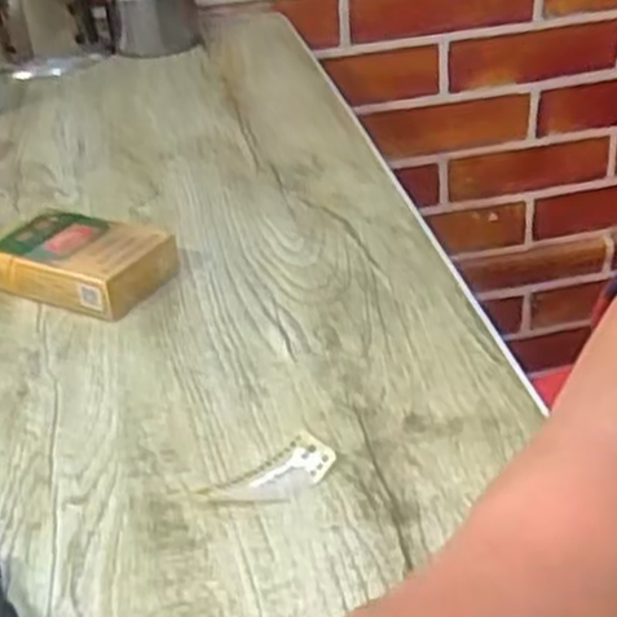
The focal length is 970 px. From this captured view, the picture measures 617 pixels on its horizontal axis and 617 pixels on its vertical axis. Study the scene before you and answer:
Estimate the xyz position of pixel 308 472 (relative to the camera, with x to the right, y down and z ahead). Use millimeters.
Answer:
(0, 62, 375)

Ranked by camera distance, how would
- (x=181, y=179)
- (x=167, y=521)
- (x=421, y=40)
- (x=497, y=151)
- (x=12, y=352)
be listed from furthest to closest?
(x=497, y=151) → (x=421, y=40) → (x=181, y=179) → (x=12, y=352) → (x=167, y=521)

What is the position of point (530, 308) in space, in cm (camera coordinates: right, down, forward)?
(29.6, -0.1, 128.7)

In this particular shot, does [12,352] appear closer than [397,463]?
No

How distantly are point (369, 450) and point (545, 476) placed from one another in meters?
0.13

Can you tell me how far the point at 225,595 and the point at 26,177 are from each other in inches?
15.40

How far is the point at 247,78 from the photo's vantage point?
791 millimetres

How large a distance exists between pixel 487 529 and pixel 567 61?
95.3cm

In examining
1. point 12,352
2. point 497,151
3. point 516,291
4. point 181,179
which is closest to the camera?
point 12,352

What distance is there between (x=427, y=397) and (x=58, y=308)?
0.20 m

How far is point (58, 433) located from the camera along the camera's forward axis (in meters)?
0.41

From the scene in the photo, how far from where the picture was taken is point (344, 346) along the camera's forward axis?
44.5 cm

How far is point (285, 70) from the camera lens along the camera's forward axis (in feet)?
2.68

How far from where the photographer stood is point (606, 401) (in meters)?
0.28

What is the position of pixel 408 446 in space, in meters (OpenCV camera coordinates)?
(0.039, 0.054, 0.384)

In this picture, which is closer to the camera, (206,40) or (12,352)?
(12,352)

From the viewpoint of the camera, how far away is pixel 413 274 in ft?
1.62

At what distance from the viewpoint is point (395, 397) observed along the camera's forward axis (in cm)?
41.2

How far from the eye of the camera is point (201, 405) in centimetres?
42.1

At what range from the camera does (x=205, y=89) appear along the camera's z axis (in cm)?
76.8

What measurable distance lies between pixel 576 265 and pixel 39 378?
37.67 inches

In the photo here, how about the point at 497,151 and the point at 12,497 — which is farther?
the point at 497,151
